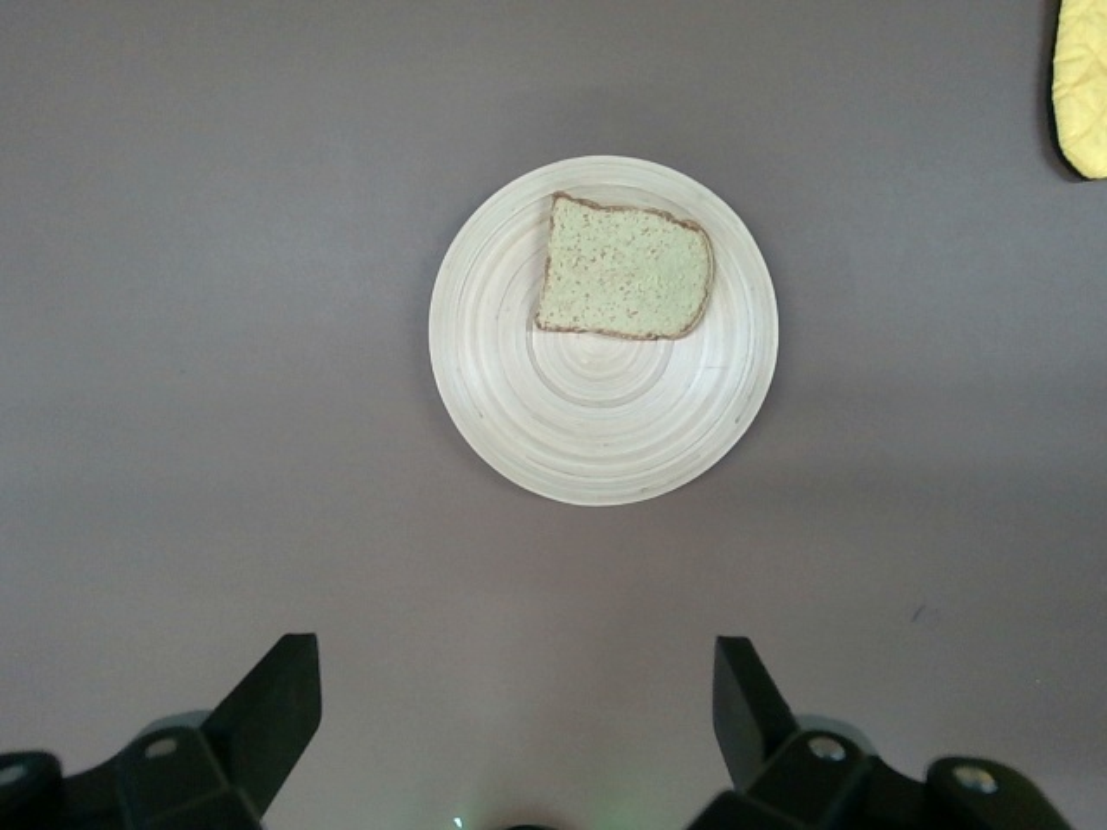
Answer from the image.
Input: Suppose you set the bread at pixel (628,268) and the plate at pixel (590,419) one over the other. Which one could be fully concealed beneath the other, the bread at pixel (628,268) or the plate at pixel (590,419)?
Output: the bread
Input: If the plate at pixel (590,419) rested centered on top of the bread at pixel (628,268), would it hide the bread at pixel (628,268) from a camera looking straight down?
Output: yes
